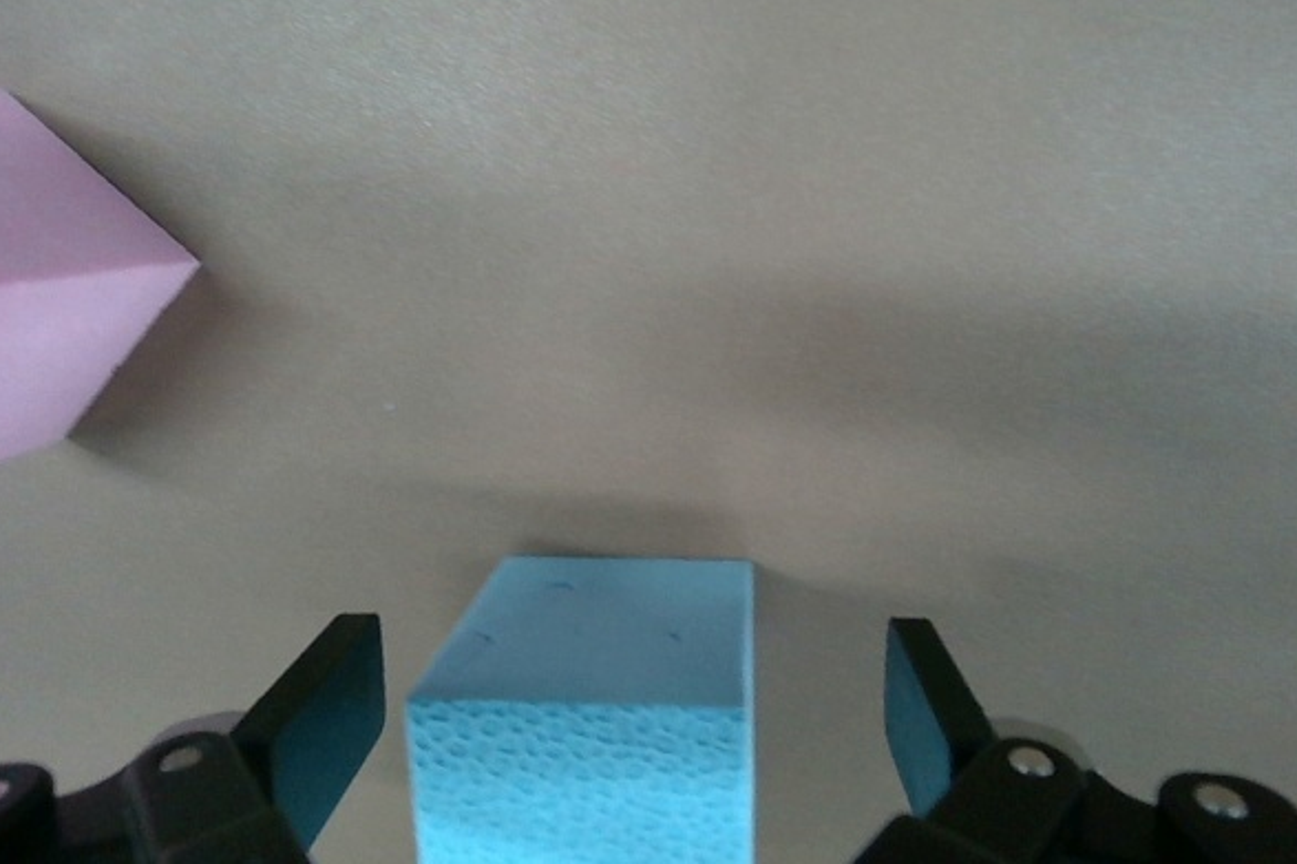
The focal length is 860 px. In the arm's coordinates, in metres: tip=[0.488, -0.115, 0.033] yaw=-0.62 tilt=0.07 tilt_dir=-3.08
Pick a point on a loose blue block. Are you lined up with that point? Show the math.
Loose blue block: at (588, 710)
Spot straight below the gripper: (633, 666)
Gap right in the picture ≈ -0.005 m
Gap up in the picture ≈ 0.002 m
Picture right, in the arm's axes = (cos(yaw), sin(yaw)) = (cos(-0.62), sin(-0.62)) = (0.814, -0.581)
Picture up, in the arm's axes = (-sin(yaw), cos(yaw)) = (0.581, 0.814)
Move = gap right × picture right + gap up × picture up = -0.005 × (0.814, -0.581) + 0.002 × (0.581, 0.814) = (-0.003, 0.005) m
New position = tip + move = (0.488, -0.115) + (-0.003, 0.005) = (0.485, -0.110) m
Length of the move = √((-0.003)² + 0.005²) = 0.006 m
Lined up (within 0.02 m)? 0.006 < 0.02, so yes
